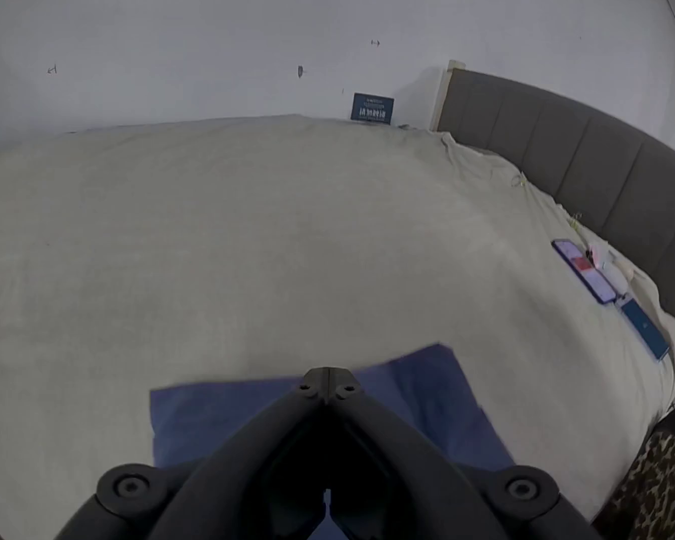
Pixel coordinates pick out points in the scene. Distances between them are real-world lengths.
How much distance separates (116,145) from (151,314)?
603 mm

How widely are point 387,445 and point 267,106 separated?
1.081m

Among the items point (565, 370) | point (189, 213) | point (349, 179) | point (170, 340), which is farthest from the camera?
point (349, 179)

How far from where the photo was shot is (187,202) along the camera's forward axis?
36.7 centimetres

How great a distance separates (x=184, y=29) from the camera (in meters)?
0.618

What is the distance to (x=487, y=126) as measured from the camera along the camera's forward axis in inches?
30.48

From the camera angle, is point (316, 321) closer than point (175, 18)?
Yes

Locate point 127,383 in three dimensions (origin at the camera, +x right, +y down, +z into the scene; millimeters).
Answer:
(-163, 93, 173)

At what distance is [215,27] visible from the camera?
0.651 metres

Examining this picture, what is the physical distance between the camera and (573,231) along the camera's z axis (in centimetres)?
50.0

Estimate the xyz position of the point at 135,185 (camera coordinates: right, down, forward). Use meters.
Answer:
(-0.337, -0.134, 0.381)

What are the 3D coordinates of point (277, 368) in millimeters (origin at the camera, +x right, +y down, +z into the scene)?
(-48, 80, 219)

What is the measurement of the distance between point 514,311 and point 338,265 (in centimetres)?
22.8

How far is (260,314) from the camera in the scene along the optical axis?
0.835ft

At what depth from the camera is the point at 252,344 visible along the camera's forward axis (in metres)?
0.230

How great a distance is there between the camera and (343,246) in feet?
1.150

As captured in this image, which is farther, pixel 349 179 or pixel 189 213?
pixel 349 179

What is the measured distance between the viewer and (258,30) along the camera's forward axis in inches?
27.77

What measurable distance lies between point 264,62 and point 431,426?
3.523ft

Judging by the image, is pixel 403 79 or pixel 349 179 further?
pixel 403 79

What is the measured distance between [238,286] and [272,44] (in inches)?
36.46

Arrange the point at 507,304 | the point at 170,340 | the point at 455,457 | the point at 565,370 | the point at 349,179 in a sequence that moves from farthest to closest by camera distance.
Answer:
the point at 349,179 > the point at 507,304 > the point at 565,370 > the point at 170,340 > the point at 455,457
